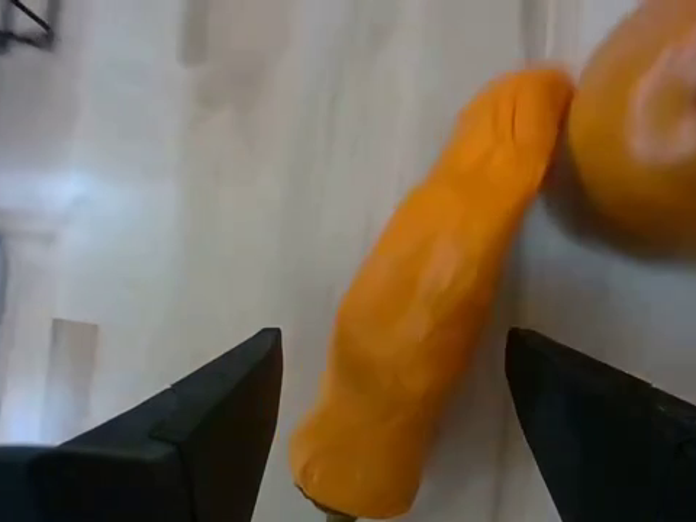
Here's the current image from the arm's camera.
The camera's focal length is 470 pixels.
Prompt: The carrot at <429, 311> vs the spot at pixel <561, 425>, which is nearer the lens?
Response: The spot at pixel <561, 425>.

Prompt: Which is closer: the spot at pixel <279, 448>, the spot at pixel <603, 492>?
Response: The spot at pixel <603, 492>.

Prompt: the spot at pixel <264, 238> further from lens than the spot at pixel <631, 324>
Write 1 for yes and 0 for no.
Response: 1

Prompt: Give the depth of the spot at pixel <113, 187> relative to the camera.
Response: 174 millimetres.

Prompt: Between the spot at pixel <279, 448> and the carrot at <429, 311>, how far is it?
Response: 76 millimetres.

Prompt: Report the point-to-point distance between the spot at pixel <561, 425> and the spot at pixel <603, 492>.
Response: 13 millimetres.

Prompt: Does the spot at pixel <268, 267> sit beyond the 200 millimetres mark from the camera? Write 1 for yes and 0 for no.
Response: 0

